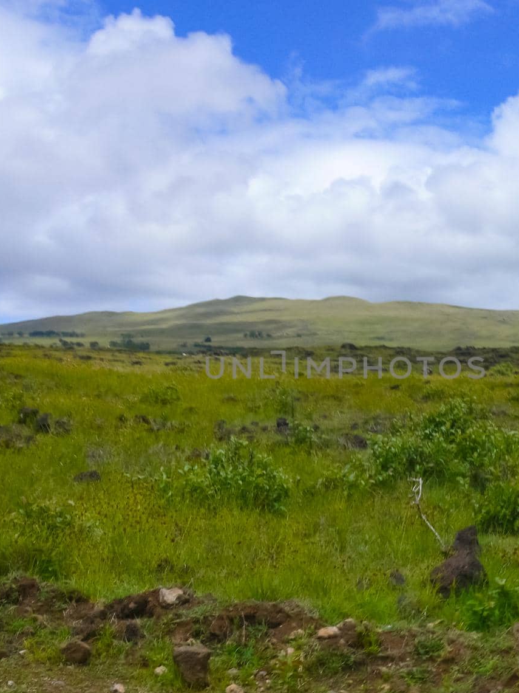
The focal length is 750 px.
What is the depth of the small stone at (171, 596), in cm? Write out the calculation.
Endpoints: (158, 596), (187, 596)
Actual size ≈ 19.6 cm
Apparent size = 187 - 158 = 29 px
Distance = focal length * actual size / apparent size = 750 * 19.6 / 29 = 506.9 cm
